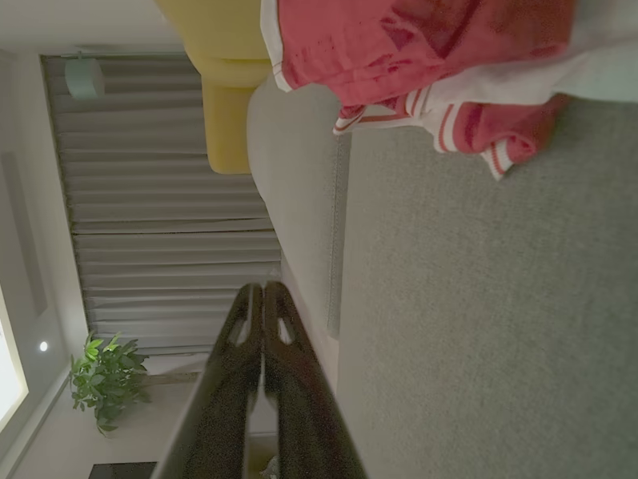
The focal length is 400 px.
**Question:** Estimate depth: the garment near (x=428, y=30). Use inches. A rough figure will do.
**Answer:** Approximately 5 in.

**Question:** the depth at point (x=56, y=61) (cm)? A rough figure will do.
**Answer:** I'd estimate 309 cm.

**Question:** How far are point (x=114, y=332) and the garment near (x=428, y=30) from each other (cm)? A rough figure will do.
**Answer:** ~444 cm

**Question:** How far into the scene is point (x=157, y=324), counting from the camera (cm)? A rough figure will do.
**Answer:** It's roughly 393 cm from the lens.

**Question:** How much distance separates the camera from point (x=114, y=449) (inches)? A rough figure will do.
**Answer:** 111 in.

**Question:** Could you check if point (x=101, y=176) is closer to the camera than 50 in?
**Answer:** No.

